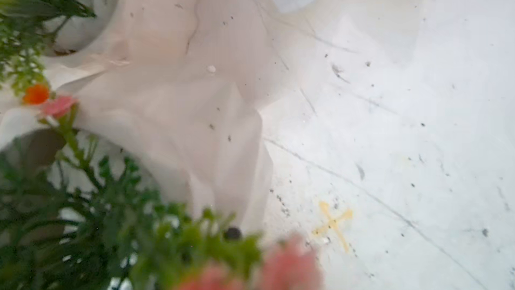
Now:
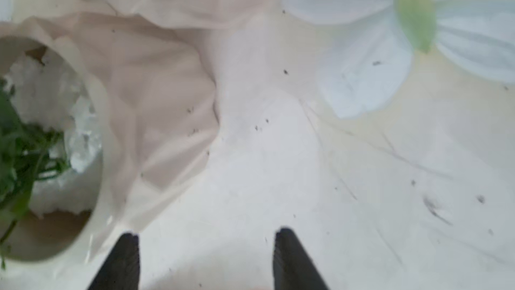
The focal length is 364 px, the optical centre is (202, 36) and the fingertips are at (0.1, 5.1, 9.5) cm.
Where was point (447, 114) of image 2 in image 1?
[350, 8]
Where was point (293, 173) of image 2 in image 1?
[247, 53]
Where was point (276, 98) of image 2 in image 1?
[239, 2]
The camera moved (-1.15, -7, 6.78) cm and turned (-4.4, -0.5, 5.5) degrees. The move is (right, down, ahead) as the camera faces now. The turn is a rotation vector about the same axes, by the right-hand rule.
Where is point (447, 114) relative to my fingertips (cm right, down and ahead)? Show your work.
Match in image 1: (350, 8)
Lens distortion: small
Corrected for the turn = (350, 8) rotated by (4.4, 0.5, -5.5) degrees = (351, -35)
Shift in y = -35 - 114 = -149 px
Pixels from centre = -35 - 36 = -71 px
Depth = (focal length * move down - pixels from centre * move ahead) / shift = (364 * (-7) - (-71) * 6.78) / (-149) = (-2548 - (-481.38)) / (-149) = -2066.62 / (-149) = 13.9 cm
Right of the camera ≈ 9.4 cm
Down from the camera ≈ 2.8 cm
From the fingertips = (right, down, depth) - fingertips = (9.4, 2.8, 13.9) - (0.1, 5.1, 9.5) = (9.3, -2.3, 4.4) cm
Between the fingers? no
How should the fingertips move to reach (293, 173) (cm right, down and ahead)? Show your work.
Match in image 1: (247, 53)
Lens distortion: small
Corrected for the turn = (247, 53) rotated by (4.4, 0.5, -5.5) degrees = (250, 21)
Shift in y = 21 - 173 = -152 px
Pixels from centre = 21 - 36 = -15 px
Depth = (focal length * move down - pixels from centre * move ahead) / shift = (364 * (-7) - (-15) * 6.78) / (-152) = (-2548 - (-101.7)) / (-152) = -2446.3 / (-152) = 16.1 cm
Right of the camera ≈ 4.0 cm
Down from the camera ≈ 5.6 cm
From the fingertips = (right, down, depth) - fingertips = (4.0, 5.6, 16.1) - (0.1, 5.1, 9.5) = (3.9, 0.5, 6.6) cm
Between the fingers? no
